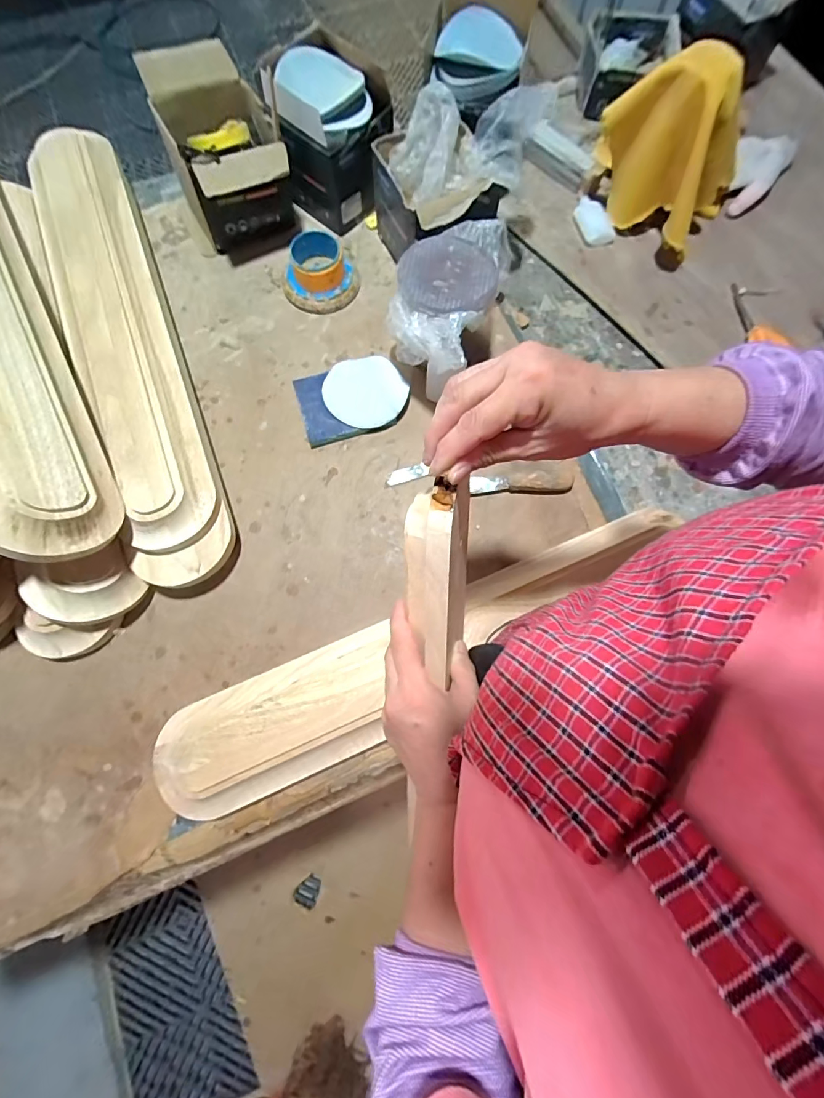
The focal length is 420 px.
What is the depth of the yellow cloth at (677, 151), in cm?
58.2
